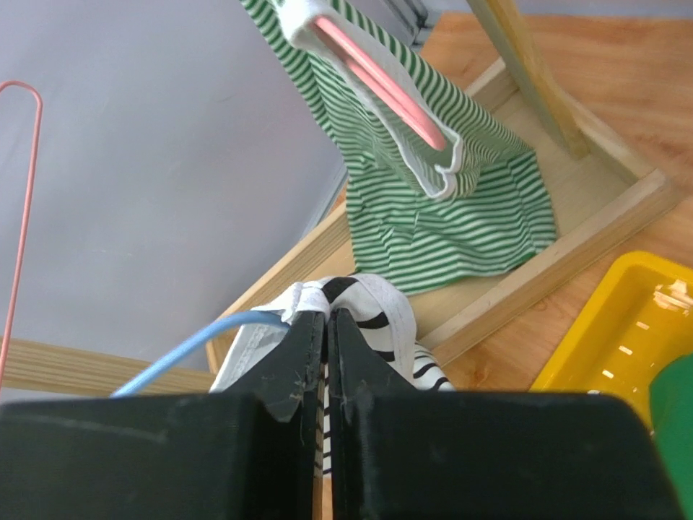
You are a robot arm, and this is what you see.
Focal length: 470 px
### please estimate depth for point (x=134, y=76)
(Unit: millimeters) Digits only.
539

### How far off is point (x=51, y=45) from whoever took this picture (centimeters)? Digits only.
48.0

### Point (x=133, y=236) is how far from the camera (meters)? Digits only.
0.612

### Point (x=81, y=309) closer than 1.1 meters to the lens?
yes

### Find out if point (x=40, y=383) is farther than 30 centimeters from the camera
yes

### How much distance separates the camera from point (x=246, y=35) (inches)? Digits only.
23.6

